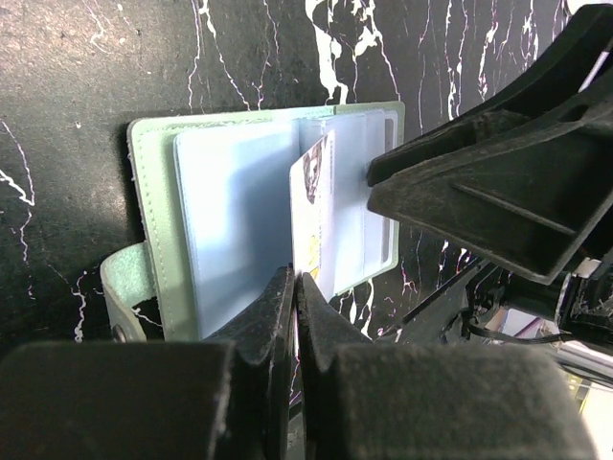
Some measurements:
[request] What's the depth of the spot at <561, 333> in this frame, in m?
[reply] Around 0.375 meters.
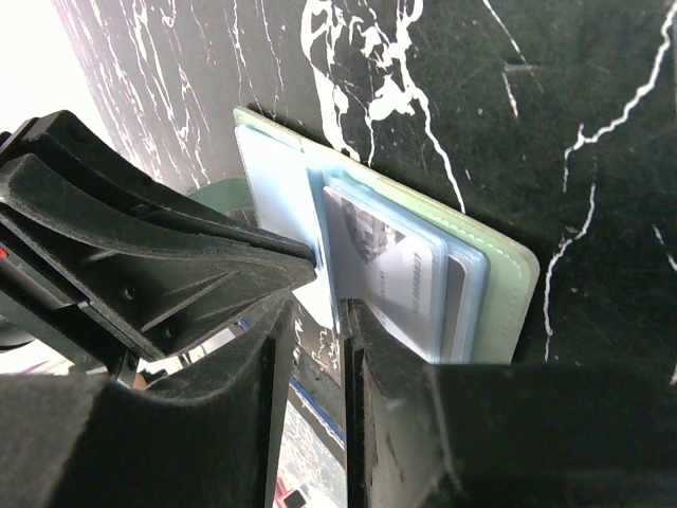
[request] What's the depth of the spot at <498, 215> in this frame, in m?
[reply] Around 0.107 meters.
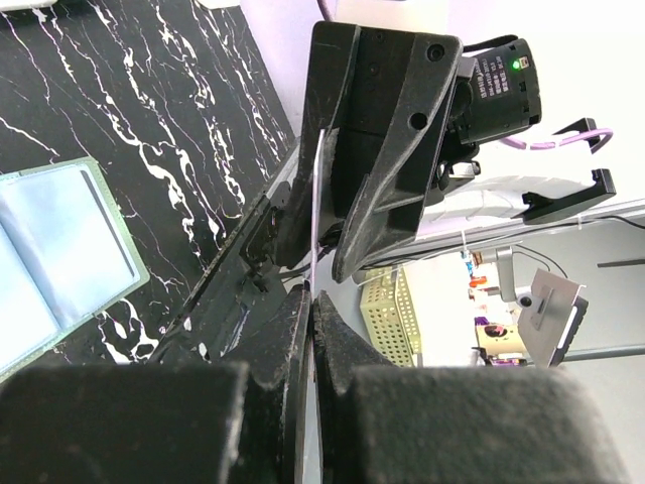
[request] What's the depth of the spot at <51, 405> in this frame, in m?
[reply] Around 0.032 meters.
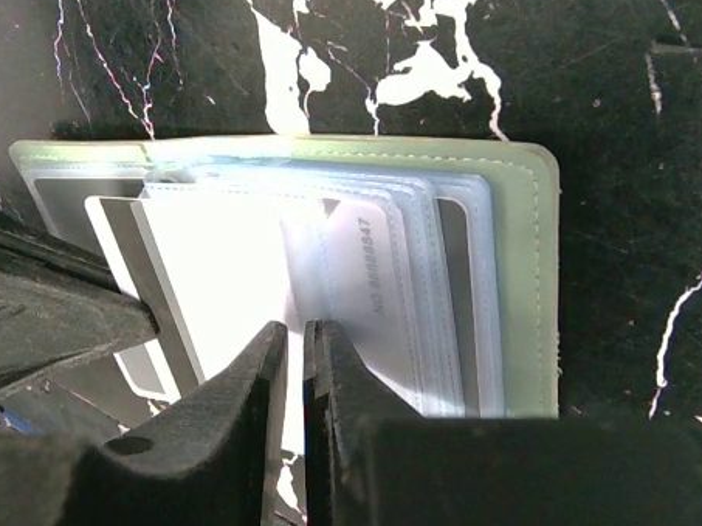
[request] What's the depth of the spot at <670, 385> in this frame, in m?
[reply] Around 0.125 meters.
